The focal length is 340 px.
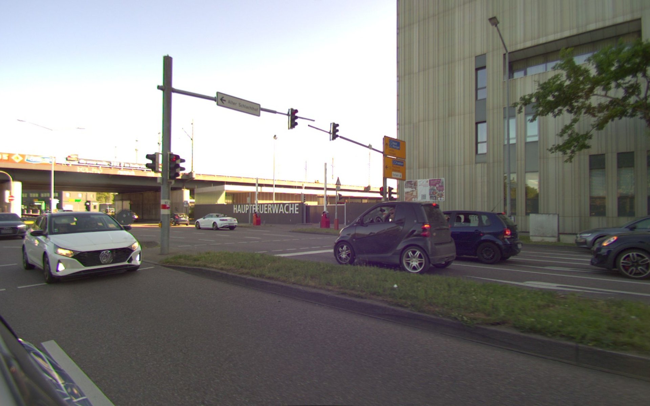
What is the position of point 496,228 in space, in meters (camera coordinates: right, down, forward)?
(4.63, 0.69, 8.88)

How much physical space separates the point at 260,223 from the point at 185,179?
22.9 m

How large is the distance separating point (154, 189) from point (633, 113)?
5877 cm

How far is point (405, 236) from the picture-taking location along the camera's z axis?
7234mm

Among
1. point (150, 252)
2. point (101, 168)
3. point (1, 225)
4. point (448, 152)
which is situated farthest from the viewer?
point (101, 168)

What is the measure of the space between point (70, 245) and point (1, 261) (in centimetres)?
469

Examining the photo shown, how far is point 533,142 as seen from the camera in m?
22.5

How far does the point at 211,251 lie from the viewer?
36.4ft

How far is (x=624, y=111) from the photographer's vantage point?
17234 mm

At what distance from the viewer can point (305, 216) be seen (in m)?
36.6

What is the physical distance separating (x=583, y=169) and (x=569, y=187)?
124cm

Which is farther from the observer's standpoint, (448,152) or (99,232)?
(448,152)

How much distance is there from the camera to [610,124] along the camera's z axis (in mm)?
19850

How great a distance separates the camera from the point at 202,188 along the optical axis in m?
55.9

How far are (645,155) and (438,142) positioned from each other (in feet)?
39.0

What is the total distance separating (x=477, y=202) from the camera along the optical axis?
2468 centimetres

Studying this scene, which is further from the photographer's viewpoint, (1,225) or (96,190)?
(96,190)

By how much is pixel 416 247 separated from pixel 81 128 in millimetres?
40935

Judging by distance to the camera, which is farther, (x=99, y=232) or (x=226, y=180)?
(x=226, y=180)

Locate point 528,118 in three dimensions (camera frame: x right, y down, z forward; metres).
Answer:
(11.37, -4.43, 18.38)

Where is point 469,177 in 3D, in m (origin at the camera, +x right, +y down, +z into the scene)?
(11.08, -1.77, 25.04)

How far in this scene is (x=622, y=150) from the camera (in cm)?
1944

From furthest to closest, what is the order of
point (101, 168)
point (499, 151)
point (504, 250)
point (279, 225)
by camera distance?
point (101, 168) > point (279, 225) > point (499, 151) > point (504, 250)
